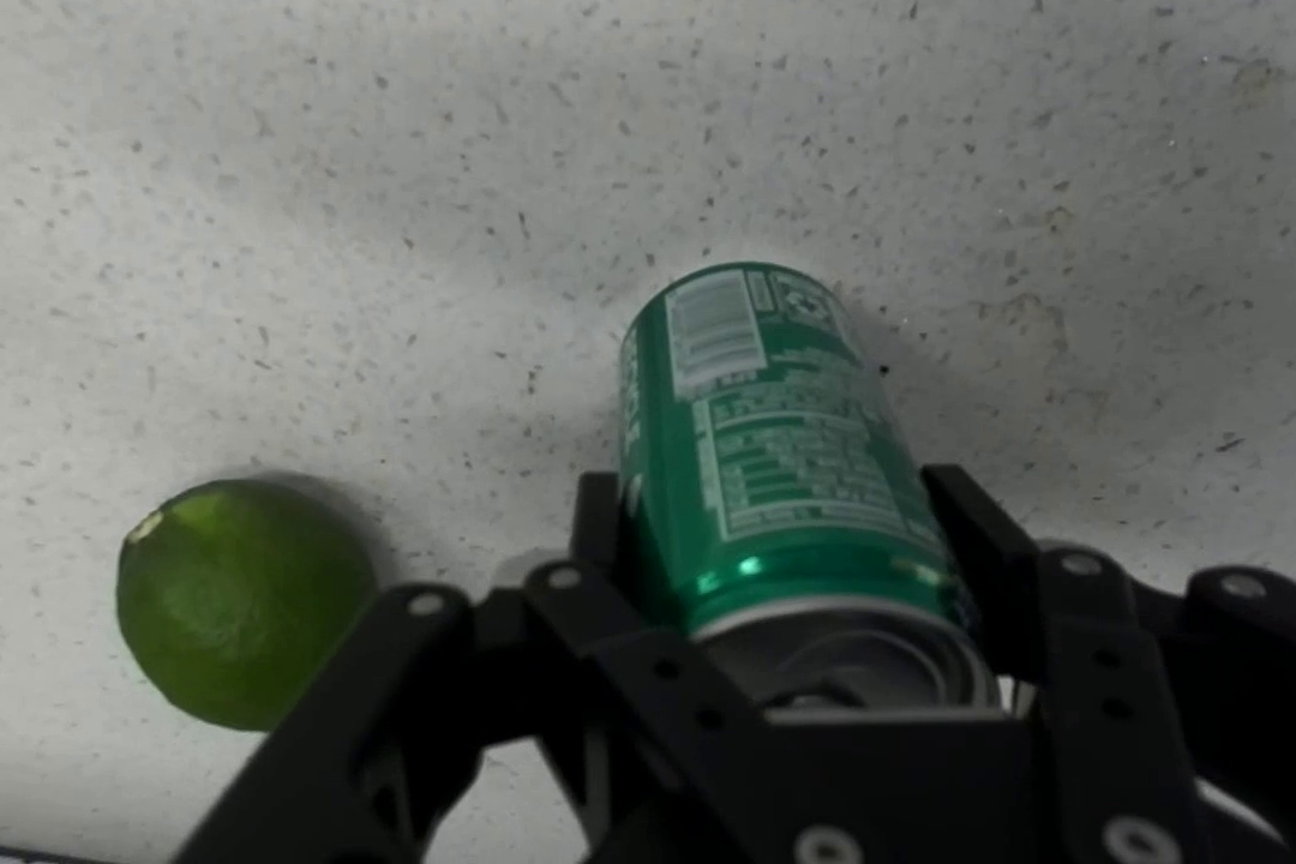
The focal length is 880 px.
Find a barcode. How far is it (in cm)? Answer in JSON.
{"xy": [711, 316], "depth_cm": 17.5}
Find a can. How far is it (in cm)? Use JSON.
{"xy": [790, 565], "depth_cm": 12.4}
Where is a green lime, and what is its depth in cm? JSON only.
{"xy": [246, 586], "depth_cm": 20.6}
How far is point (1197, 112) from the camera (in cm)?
17.9
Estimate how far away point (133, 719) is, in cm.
30.3
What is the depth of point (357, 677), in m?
0.100
